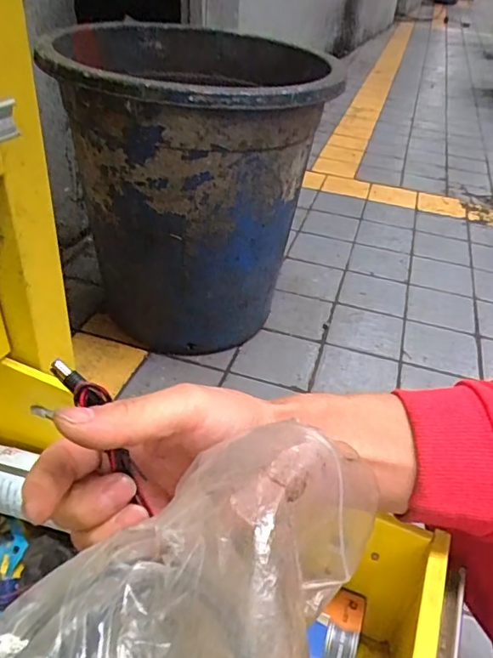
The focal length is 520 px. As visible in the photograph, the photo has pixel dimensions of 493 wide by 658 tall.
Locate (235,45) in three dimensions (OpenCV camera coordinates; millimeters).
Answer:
(-21, -519, 959)

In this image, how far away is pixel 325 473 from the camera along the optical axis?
22.9 cm

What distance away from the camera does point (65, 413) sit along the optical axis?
0.775 feet

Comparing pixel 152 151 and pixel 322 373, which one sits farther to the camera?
pixel 322 373

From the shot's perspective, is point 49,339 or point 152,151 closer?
point 49,339

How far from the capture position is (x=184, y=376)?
0.98 m

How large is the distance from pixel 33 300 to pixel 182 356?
62.0cm

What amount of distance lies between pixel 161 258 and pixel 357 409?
0.60m

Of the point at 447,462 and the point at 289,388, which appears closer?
the point at 447,462

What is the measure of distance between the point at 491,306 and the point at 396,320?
253mm

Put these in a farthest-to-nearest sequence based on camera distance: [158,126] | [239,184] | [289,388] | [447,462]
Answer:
[289,388], [239,184], [158,126], [447,462]

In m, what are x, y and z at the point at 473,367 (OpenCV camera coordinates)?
(0.466, 0.079, 1.073)

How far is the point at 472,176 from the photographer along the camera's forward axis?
188.5 centimetres

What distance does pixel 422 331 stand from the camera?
115.7 centimetres

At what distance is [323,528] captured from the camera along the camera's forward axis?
0.24 m

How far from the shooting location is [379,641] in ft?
1.40

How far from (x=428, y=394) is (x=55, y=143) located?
3.325 feet

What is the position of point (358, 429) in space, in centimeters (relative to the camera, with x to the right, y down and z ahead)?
(6.7, 6.0, 31.4)

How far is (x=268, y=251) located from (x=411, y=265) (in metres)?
0.60

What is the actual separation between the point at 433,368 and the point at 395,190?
880mm

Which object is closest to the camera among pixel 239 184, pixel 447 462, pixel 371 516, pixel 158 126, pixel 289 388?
pixel 371 516

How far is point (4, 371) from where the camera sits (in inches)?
16.80

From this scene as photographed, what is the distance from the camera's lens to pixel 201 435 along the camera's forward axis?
264 millimetres
